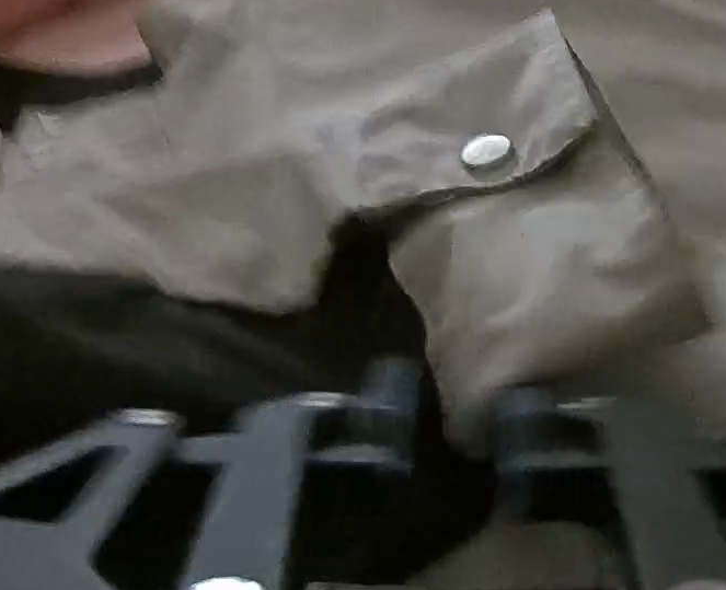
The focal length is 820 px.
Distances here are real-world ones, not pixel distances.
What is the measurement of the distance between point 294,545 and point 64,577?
0.071 feet

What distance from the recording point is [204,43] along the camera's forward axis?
28.5 centimetres

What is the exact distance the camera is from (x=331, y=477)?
0.093m

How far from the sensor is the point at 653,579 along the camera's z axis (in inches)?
2.51

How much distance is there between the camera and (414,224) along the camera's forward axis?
0.533ft

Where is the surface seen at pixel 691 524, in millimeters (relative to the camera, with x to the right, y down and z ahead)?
(30, 23, 71)

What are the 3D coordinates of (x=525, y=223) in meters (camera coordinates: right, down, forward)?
(0.031, -0.013, 0.152)

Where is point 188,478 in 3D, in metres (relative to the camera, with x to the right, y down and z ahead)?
(-0.020, 0.021, 0.090)

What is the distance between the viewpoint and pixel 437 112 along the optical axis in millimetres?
181

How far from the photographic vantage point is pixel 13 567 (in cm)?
6.7

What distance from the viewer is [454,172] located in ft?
0.542

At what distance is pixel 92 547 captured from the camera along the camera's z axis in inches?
2.79

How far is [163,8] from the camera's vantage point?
0.314 m

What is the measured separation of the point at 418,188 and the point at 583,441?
0.078 meters
